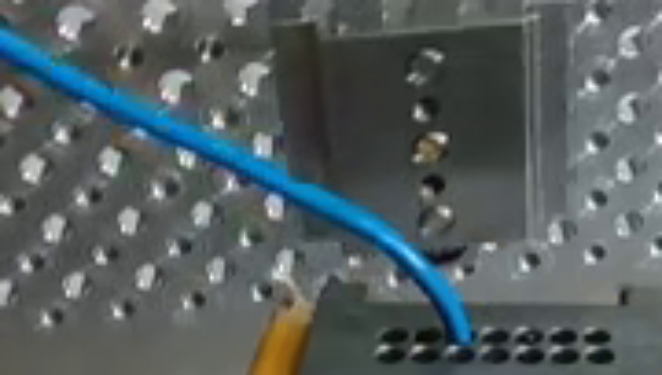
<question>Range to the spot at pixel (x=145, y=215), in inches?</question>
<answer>12.4 in, roughly.</answer>
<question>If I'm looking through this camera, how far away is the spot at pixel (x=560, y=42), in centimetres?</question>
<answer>Depth: 16.3 cm.</answer>
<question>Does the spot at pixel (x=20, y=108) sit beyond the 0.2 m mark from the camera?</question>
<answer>yes</answer>
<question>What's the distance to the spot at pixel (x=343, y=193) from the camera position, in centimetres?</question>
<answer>Depth: 17.1 cm.</answer>
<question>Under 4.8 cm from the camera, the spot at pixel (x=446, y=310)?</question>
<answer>no</answer>
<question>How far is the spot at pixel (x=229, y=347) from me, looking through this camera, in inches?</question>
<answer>That's 13.5 in.</answer>
